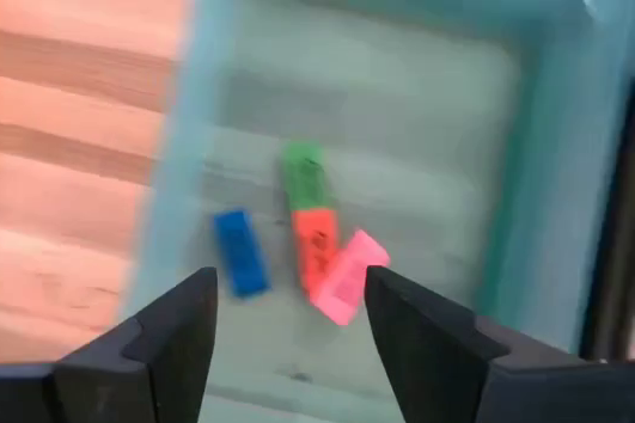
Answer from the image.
The span of the blue eraser at (237,240) along its longest direction is five centimetres.
The blue eraser at (237,240) is roughly two centimetres across.
In the real scene, the pink eraser at (341,288) and the blue eraser at (237,240) are separated by six centimetres, point to point.
